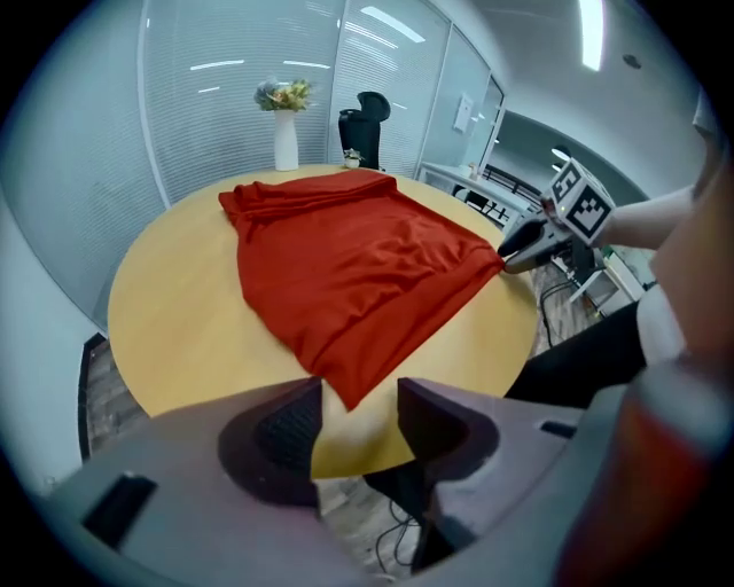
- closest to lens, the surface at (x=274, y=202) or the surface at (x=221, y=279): the surface at (x=221, y=279)
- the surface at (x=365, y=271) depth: 19.0cm
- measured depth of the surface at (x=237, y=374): 10.8cm
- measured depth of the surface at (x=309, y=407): 7.9cm
